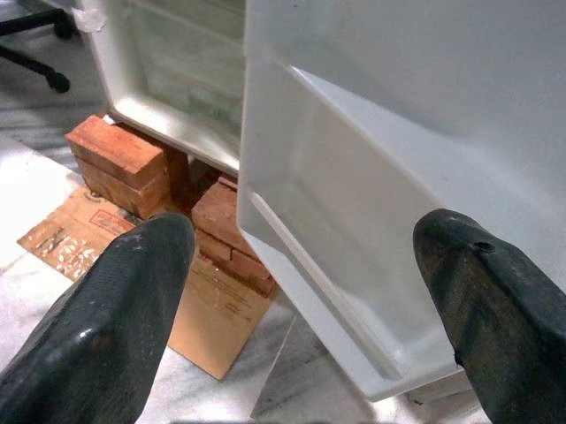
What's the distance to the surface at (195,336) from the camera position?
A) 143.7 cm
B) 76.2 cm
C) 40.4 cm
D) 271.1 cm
B)
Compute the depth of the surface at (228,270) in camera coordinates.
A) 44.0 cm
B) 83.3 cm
B)
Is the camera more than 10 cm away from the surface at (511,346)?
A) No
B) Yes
A)
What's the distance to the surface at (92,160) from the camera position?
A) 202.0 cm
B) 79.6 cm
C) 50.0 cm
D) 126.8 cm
B)
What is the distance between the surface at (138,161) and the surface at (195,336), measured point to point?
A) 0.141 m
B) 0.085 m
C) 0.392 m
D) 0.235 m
C)
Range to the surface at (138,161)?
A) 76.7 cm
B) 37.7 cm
A)
